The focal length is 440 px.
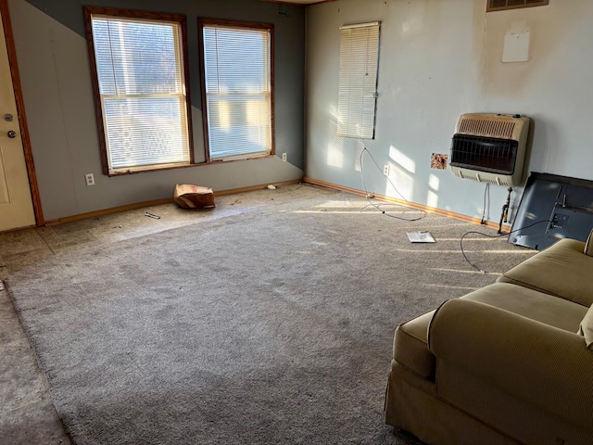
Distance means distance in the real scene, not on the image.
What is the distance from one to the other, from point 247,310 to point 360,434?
1.11 m

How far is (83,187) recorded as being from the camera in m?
4.31

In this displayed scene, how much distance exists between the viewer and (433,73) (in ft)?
14.2

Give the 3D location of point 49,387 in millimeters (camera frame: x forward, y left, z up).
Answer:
(1964, 1094, -728)

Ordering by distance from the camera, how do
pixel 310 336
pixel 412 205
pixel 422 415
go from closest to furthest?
pixel 422 415, pixel 310 336, pixel 412 205

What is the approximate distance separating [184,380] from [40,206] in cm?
291

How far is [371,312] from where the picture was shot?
8.56 feet

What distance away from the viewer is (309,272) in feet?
10.4

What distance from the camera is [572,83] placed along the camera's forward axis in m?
3.43

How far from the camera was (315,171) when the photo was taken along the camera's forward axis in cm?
589

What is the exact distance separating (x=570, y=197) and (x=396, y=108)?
76.3 inches

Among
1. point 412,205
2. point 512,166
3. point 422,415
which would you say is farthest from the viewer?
point 412,205

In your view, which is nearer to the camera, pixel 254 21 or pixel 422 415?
pixel 422 415

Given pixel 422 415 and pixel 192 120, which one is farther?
pixel 192 120

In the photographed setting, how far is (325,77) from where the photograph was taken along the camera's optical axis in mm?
5406

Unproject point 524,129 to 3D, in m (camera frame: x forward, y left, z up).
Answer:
(3.63, -1.87, 0.76)

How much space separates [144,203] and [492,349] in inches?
163

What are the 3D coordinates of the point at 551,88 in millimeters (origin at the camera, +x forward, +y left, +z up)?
(3537, -2036, 1068)

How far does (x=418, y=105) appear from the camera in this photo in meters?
4.51

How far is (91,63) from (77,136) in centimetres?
69

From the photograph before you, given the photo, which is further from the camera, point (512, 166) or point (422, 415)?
point (512, 166)

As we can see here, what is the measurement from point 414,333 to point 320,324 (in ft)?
3.15

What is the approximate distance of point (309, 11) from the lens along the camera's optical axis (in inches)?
213
